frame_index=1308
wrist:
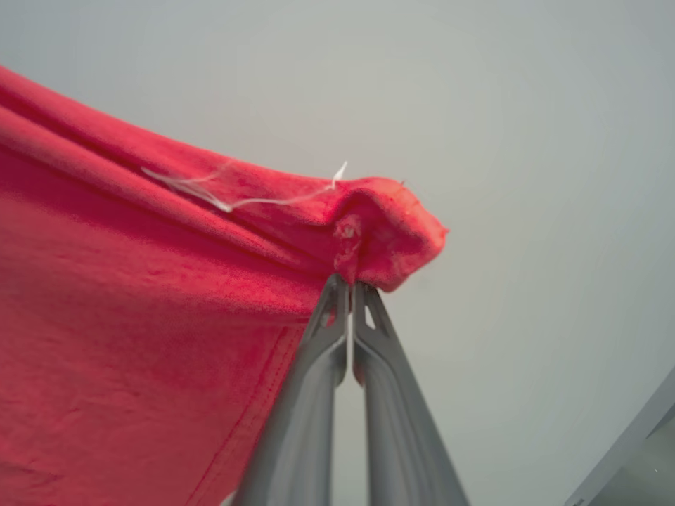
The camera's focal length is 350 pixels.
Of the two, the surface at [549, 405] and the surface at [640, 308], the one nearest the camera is the surface at [640, 308].
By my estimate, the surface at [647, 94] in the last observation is 11.2 inches from the camera.
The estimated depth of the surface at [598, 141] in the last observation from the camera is 12.1 inches.
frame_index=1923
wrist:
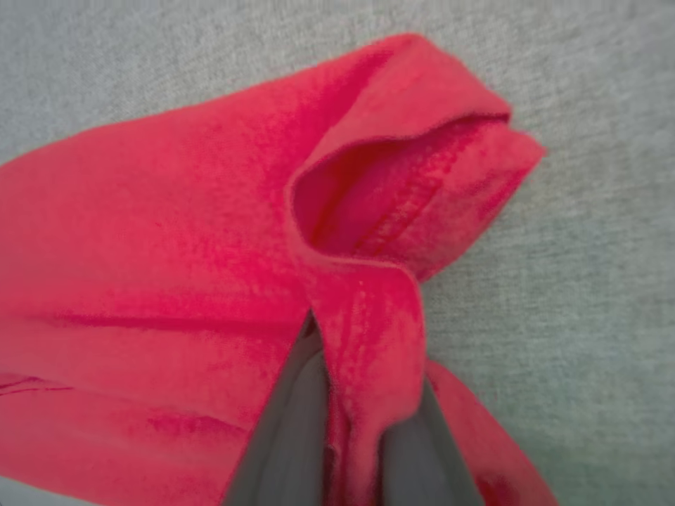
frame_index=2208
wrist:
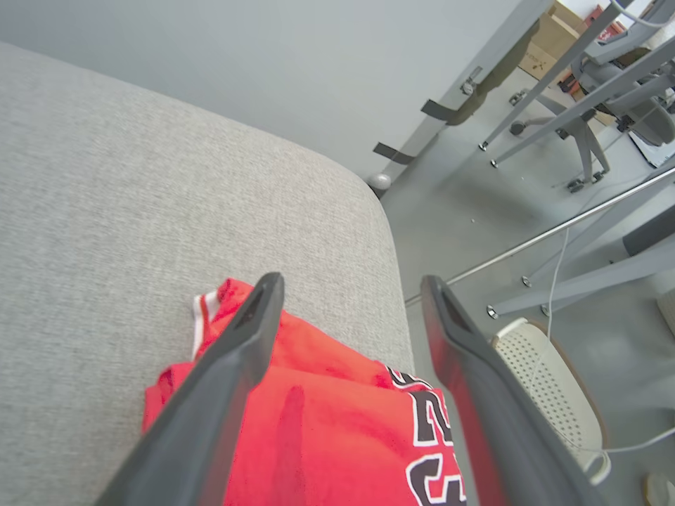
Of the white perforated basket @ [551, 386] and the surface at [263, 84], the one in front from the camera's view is the surface at [263, 84].
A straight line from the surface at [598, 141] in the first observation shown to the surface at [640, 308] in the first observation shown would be 6.7 inches long.
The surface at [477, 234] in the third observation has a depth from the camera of 49.3 inches.
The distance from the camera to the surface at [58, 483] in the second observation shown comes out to 5.9 inches.
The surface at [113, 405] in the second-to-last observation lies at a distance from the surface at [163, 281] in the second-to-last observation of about 2.5 inches.
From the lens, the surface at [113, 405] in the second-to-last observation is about 5.2 inches away.
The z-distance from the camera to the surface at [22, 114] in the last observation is 8.7 inches.
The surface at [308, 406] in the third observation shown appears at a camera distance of 7.4 inches.
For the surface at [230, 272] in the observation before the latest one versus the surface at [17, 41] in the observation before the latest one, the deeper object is the surface at [17, 41] in the observation before the latest one.
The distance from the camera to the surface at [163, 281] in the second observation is 4.4 inches.
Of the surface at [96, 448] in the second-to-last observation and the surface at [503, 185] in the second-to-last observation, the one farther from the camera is the surface at [96, 448] in the second-to-last observation.
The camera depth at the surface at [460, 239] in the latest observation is 46.5 inches.
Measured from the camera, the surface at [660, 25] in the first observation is 10.6 inches away.
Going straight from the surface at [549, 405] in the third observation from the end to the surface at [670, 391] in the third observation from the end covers 5.0 inches.
